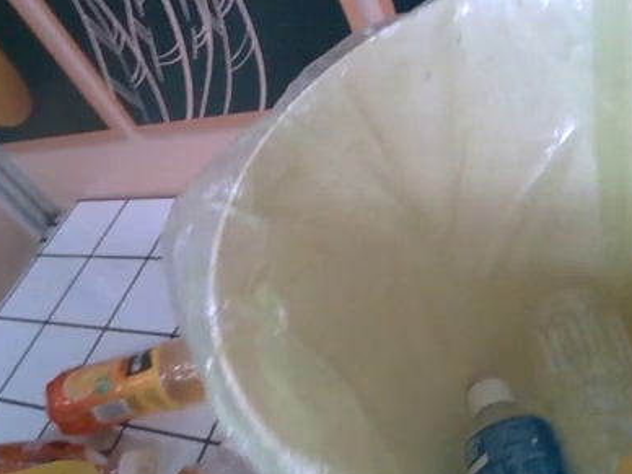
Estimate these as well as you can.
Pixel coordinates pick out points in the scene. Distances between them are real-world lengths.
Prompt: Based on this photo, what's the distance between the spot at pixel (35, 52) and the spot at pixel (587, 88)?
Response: ~0.608m

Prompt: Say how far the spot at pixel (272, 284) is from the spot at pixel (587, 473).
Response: ~0.233m

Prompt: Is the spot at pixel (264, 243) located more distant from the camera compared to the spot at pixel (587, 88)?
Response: No

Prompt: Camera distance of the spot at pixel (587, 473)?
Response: ~0.357m

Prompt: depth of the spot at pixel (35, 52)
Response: ~0.716m

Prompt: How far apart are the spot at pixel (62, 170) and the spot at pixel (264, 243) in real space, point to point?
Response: ~0.708m

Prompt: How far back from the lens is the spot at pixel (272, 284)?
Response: ~0.251m

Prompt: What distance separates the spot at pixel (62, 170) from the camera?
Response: ~0.878m

